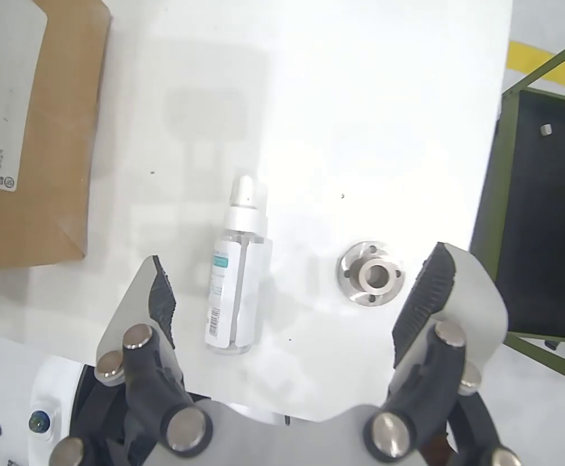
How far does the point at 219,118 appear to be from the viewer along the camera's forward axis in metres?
0.245

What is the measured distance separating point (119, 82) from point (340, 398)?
1.160 feet

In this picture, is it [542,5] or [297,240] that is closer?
[297,240]

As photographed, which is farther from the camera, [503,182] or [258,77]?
[503,182]

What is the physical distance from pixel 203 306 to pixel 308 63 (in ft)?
0.773

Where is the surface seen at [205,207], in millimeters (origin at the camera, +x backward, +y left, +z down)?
(-245, 69, -22)

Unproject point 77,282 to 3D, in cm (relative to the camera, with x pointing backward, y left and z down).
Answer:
(-25.1, 19.1, 4.6)

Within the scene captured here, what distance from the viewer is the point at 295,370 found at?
9.36 inches

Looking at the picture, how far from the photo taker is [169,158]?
24.8cm

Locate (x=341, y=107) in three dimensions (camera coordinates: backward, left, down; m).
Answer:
(-0.237, -0.050, -0.110)

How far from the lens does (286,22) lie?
241 millimetres

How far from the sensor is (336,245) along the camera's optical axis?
9.30 inches

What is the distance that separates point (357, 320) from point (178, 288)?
6.43 inches

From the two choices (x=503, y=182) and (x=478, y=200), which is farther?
(x=503, y=182)

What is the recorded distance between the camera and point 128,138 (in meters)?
0.250

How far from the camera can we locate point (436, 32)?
0.230m

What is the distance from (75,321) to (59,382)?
18.06 inches

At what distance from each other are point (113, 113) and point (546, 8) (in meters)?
1.419

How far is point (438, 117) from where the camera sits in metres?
0.230

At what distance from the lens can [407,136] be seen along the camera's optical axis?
0.232 meters

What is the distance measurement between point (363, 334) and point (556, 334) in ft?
2.648
